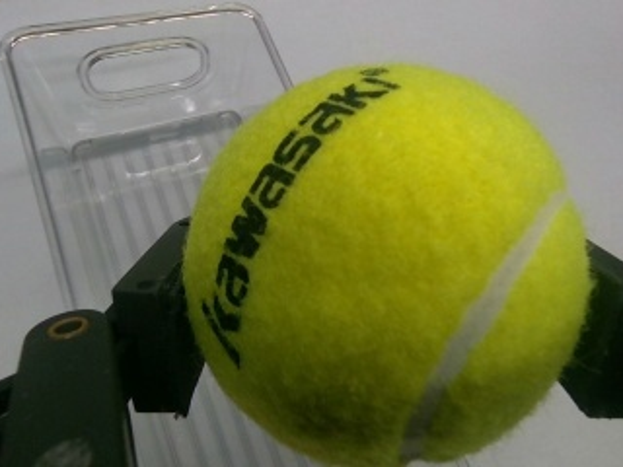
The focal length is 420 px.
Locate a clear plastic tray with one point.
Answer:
(67, 146)

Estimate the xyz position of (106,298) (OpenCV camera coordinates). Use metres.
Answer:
(-0.097, 0.031, 0.201)

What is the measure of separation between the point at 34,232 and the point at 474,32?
32.5 cm

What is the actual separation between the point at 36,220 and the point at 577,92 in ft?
1.239

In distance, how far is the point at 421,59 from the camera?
0.301 metres

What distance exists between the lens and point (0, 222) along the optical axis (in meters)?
0.209

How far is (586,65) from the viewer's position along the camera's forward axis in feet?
1.107

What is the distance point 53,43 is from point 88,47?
1.3cm

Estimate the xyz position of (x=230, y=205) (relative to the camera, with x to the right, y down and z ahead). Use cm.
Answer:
(-0.9, -0.3, 4.6)

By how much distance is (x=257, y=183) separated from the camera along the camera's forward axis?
0.044m

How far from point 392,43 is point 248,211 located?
0.295m

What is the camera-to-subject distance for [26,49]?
16.1 centimetres

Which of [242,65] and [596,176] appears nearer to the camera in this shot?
[242,65]

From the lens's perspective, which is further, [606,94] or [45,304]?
[606,94]

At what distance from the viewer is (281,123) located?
46 millimetres

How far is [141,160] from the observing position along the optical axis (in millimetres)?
227

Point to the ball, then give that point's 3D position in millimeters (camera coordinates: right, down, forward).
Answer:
[384, 257], at (7, 2, 38)

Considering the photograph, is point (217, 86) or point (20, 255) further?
point (217, 86)

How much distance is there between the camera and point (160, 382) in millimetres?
73
